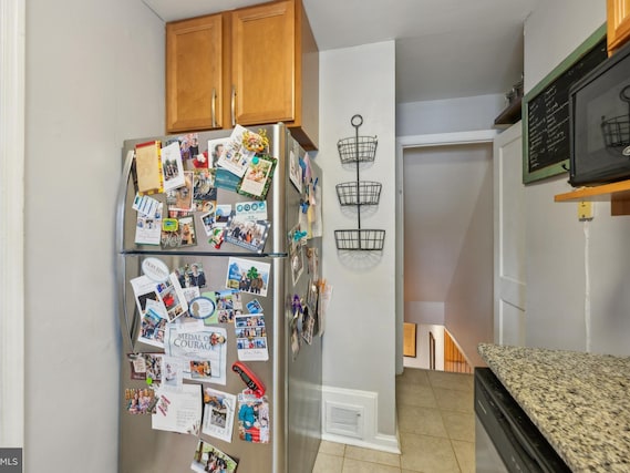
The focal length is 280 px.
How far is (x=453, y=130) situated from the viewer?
251 cm

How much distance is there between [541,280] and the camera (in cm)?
152

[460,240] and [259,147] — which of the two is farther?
[460,240]

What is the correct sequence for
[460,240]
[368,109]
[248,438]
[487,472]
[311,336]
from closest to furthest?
1. [487,472]
2. [248,438]
3. [311,336]
4. [368,109]
5. [460,240]

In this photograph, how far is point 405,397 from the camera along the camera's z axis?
2.31 m

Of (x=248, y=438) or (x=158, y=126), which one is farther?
(x=158, y=126)

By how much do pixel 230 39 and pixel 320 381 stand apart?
204 centimetres

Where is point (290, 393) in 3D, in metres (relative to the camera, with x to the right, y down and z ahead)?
(-0.10, 0.64, 1.15)

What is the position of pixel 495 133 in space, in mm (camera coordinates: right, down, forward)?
(1446, -832, 2375)

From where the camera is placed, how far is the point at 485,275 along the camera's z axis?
3145 mm

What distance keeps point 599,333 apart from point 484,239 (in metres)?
2.17

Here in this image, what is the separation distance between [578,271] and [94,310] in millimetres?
2055

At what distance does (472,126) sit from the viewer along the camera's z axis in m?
2.48

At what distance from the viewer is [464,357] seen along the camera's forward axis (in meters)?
3.70

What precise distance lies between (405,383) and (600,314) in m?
1.73

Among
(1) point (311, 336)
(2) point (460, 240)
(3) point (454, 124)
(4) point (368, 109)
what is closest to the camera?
(1) point (311, 336)

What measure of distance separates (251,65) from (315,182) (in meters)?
0.68

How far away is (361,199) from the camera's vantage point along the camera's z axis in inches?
71.0

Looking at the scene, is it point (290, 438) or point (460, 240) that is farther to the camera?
point (460, 240)

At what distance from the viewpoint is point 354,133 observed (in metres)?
1.81

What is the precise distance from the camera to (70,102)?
106cm

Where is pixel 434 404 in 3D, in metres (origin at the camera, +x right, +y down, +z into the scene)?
(0.90, 1.28, 2.21)

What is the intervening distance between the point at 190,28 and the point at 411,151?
2.11 m
